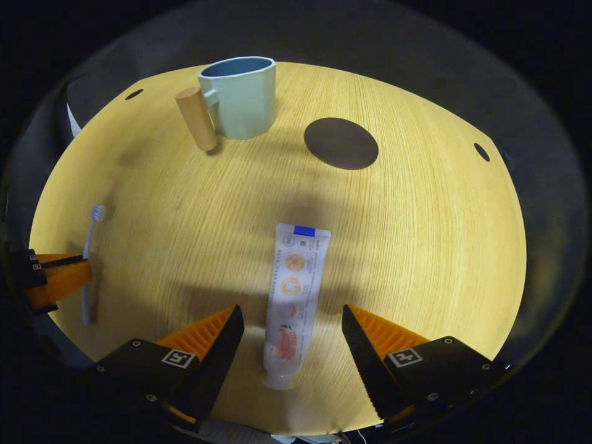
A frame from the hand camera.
How far away does pixel <270, 166> sit from the point where this was shot?
[A] 20.9 cm [B] 45.3 cm
[A]
40 cm: is pixel <351, 151> farther than that from the camera?
[A] Yes [B] No
[B]
Pixel <383, 211> or pixel <174, 258>, farther from camera?
[A] pixel <383, 211> [B] pixel <174, 258>
[A]
Say the depth of pixel <269, 230>.
[A] 18.4 cm [B] 29.9 cm [C] 11.4 cm [D] 48.4 cm
[A]
If I'm looking through this camera, how far away is pixel <259, 115>?
[A] 18.9 cm [B] 38.5 cm
[A]
What's the 3D distance pixel <400, 273> to pixel <270, 166>?
[A] 19.0 cm [B] 11.0 cm [C] 6.3 cm [D] 3.6 cm
[A]
the depth at pixel <400, 273>?
[A] 32.8 cm [B] 17.8 cm
[B]
Find the real distance, not the image one, between pixel <269, 230> and pixel <351, 151>.
[A] 25.8 cm [B] 8.5 cm [C] 45.0 cm [D] 14.8 cm
[D]
